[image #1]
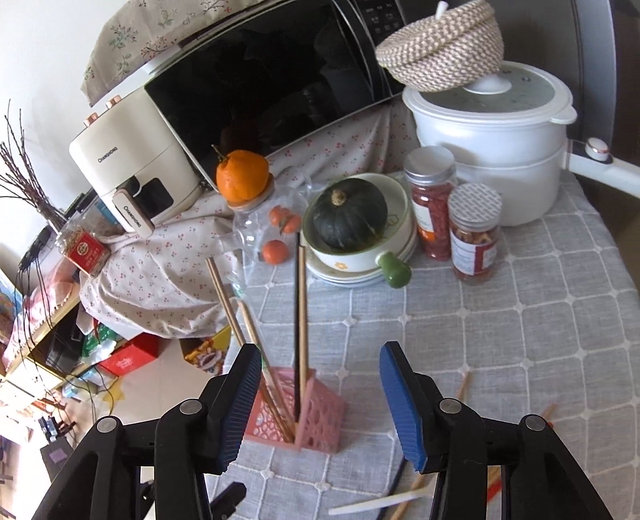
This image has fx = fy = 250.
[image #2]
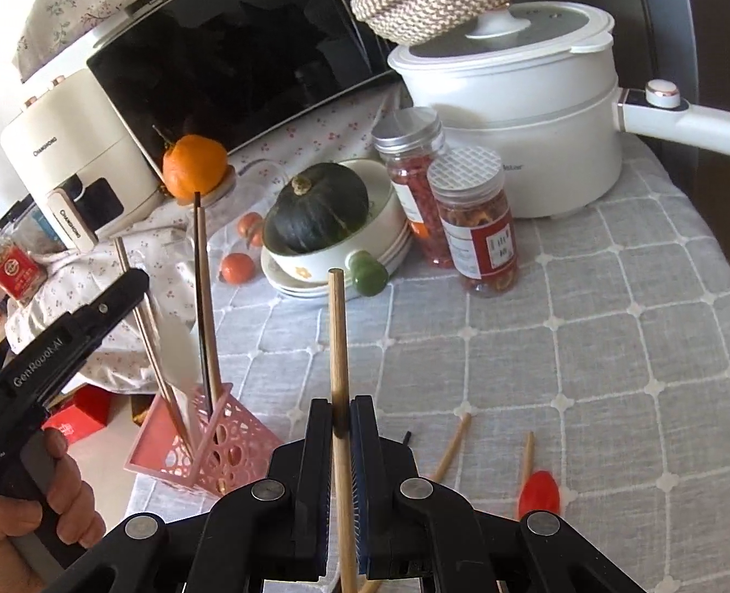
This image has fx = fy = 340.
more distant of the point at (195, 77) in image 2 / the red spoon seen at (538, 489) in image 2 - the point at (195, 77) in image 2
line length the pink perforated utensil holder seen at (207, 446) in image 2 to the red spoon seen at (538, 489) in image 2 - 21.1 centimetres
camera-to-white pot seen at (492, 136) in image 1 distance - 25.0 centimetres
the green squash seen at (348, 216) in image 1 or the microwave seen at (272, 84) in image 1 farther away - the microwave
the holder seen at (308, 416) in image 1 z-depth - 23.0 centimetres
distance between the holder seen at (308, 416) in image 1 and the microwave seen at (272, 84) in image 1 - 48.5 centimetres
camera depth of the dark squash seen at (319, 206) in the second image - 36.4 centimetres
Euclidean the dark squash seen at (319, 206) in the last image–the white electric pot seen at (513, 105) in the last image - 20.0 centimetres
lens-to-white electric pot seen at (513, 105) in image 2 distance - 28.6 centimetres
